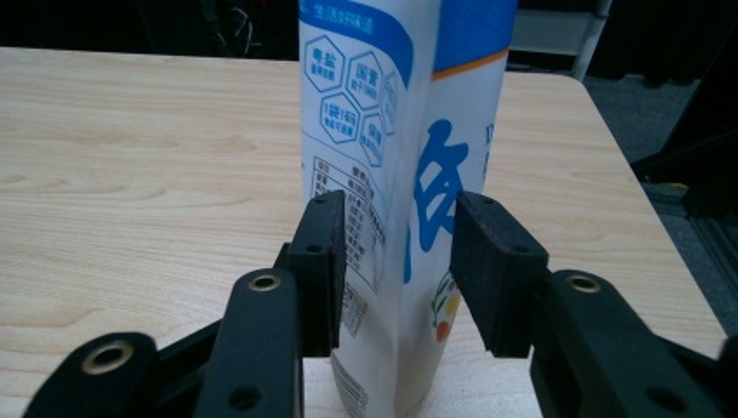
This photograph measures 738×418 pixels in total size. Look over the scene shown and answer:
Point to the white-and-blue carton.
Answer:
(401, 175)

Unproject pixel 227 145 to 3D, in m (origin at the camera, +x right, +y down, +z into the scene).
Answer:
(-0.118, -0.053, 0.314)

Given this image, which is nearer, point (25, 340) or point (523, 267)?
point (523, 267)

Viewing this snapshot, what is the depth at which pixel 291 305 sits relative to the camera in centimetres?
6.3

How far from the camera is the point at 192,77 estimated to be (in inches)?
16.13

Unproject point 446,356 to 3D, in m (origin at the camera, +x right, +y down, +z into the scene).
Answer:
(0.038, 0.071, 0.182)

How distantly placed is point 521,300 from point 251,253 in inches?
7.37

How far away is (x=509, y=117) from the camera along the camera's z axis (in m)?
0.340

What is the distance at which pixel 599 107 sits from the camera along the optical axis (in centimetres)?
152.0

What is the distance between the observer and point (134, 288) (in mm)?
213

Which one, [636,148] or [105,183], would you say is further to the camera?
[636,148]

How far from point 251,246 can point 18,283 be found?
0.435 feet

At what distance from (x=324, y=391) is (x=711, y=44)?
1.979 m

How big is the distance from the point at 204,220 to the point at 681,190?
4.051 feet

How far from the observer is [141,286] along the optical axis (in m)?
0.214

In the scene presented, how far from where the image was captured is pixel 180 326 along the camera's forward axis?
0.196 m

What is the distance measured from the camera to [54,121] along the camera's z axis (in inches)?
13.74

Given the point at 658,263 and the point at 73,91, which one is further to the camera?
the point at 73,91
